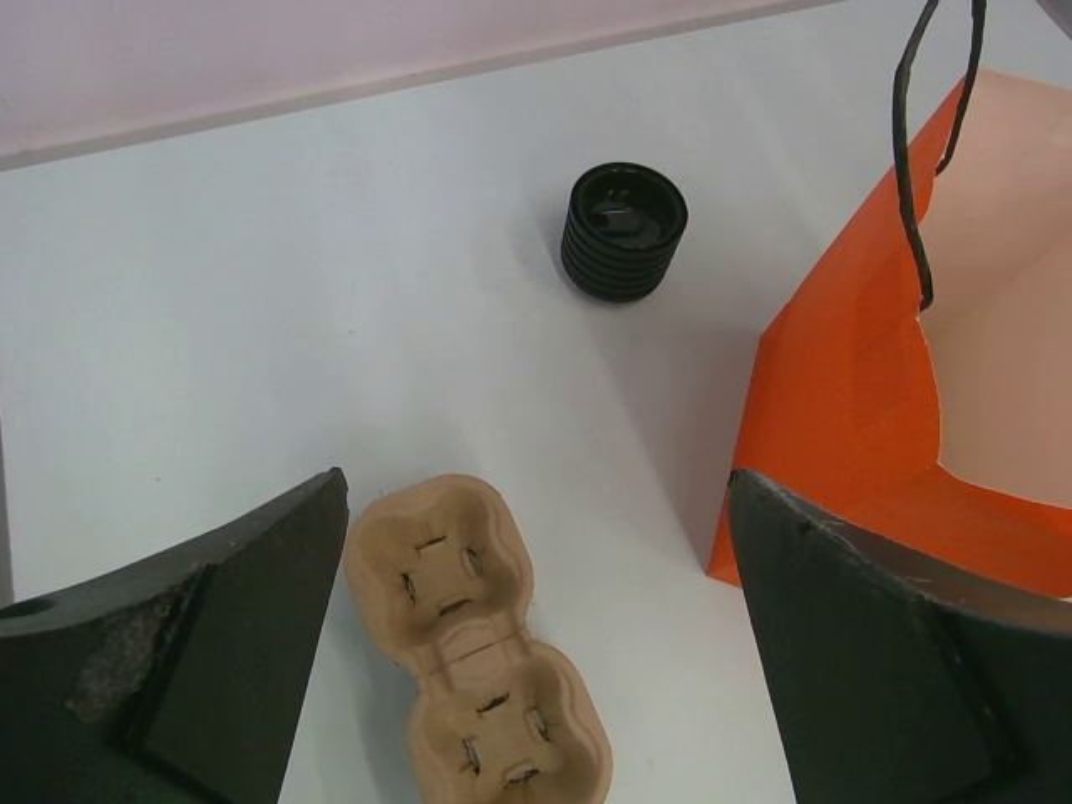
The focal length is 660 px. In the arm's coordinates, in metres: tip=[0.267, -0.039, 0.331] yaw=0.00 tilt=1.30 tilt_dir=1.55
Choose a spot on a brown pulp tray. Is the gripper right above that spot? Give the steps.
Brown pulp tray: at (505, 724)
Spot straight below the gripper: (513, 616)
Offset right in the picture ≈ -0.004 m
Offset up in the picture ≈ -0.059 m
Picture right, in the arm's axes = (cos(yaw), sin(yaw)) = (cos(0.00), sin(0.00)) = (1.000, 0.000)
Picture up, in the arm's axes = (-sin(yaw), cos(yaw)) = (0.000, 1.000)
Move = offset right * picture right + offset up * picture up = -0.004 * (1.000, 0.000) + (-0.059) * (0.000, 1.000) = (-0.004, -0.059) m
Target = tip + move = (0.267, -0.039) + (-0.004, -0.059) = (0.263, -0.098) m
Distance to move = sqrt((-0.004)^2 + (-0.059)^2) = 0.059 m
Lined up (within 0.02 m)? 0.059 >= 0.02, so no
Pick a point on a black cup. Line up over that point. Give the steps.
Black cup: at (627, 218)
Spot straight below the gripper: (513, 616)
Offset right in the picture ≈ 0.086 m
Offset up in the picture ≈ 0.298 m
Picture right, in the arm's axes = (cos(yaw), sin(yaw)) = (cos(0.00), sin(0.00)) = (1.000, 0.000)
Picture up, in the arm's axes = (-sin(yaw), cos(yaw)) = (0.000, 1.000)
Move = offset right * picture right + offset up * picture up = 0.086 * (1.000, 0.000) + 0.298 * (0.000, 1.000) = (0.086, 0.298) m
Target = tip + move = (0.267, -0.039) + (0.086, 0.298) = (0.353, 0.259) m
Distance to move = sqrt(0.086^2 + 0.298^2) = 0.310 m
Lined up before moving (within 0.02 m)? 0.310 >= 0.02, so no
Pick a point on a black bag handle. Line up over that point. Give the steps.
Black bag handle: at (907, 201)
Spot straight below the gripper: (513, 616)
Offset right in the picture ≈ 0.145 m
Offset up in the picture ≈ 0.127 m
Picture right, in the arm's axes = (cos(yaw), sin(yaw)) = (cos(0.00), sin(0.00)) = (1.000, 0.000)
Picture up, in the arm's axes = (-sin(yaw), cos(yaw)) = (0.000, 1.000)
Move = offset right * picture right + offset up * picture up = 0.145 * (1.000, 0.000) + 0.127 * (0.000, 1.000) = (0.145, 0.127) m
Target = tip + move = (0.267, -0.039) + (0.145, 0.127) = (0.412, 0.088) m
Distance to move = sqrt(0.145^2 + 0.127^2) = 0.193 m
Lined up before moving (within 0.02 m)? 0.193 >= 0.02, so no
